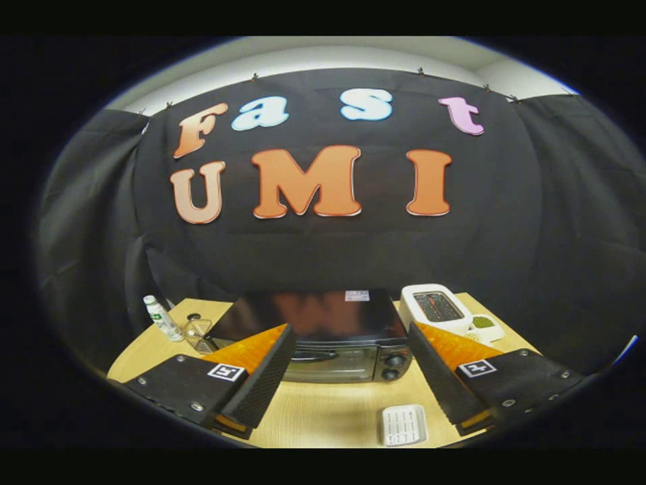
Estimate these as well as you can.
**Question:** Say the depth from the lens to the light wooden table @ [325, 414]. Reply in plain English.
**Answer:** The light wooden table @ [325, 414] sits 298mm from the camera.

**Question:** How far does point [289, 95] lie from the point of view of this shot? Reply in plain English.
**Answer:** Looking through the camera, point [289, 95] is about 635mm away.

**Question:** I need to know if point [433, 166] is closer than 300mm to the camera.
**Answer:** No

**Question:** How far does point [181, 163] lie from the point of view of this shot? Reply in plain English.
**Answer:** Measured from the camera, point [181, 163] is 735mm away.

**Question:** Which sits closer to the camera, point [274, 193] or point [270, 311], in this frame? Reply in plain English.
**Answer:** Of point [274, 193] and point [270, 311], the lower depth value goes to point [270, 311].

